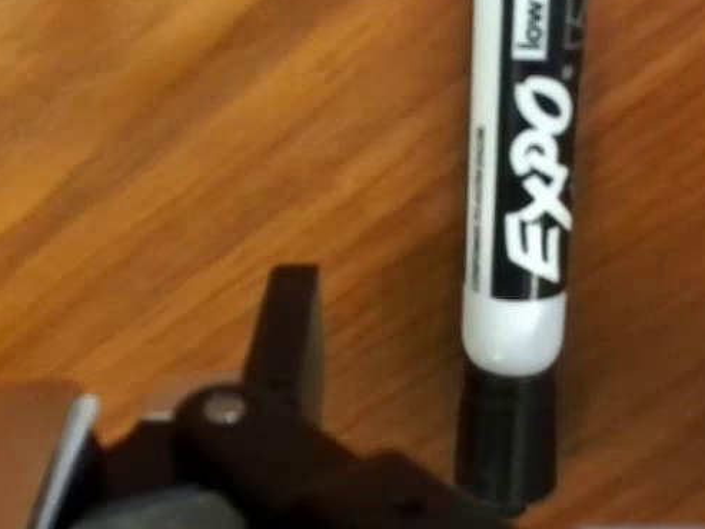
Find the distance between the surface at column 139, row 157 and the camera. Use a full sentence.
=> The surface at column 139, row 157 has a depth from the camera of 0.18 m.
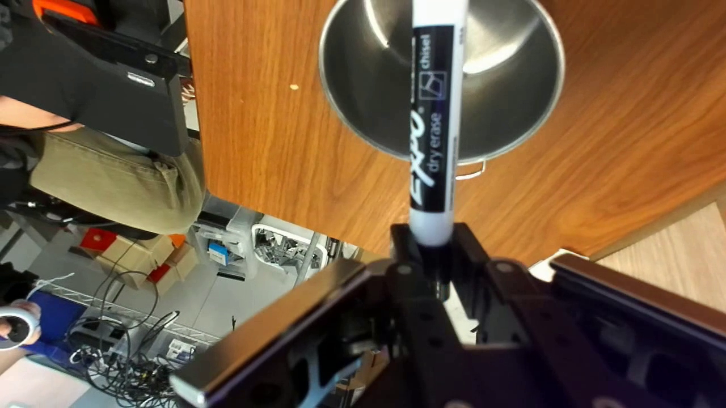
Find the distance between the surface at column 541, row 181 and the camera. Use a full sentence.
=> The surface at column 541, row 181 has a depth from the camera of 0.29 m.
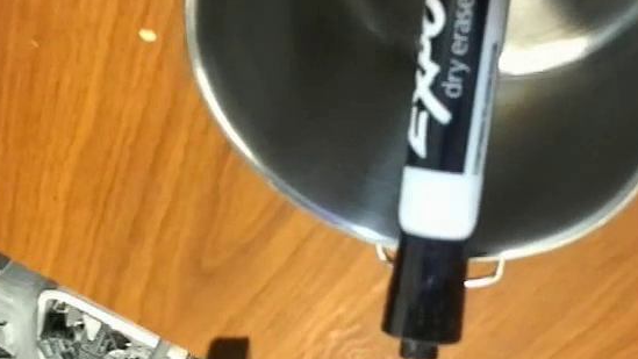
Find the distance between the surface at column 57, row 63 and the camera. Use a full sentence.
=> The surface at column 57, row 63 has a depth from the camera of 0.30 m.
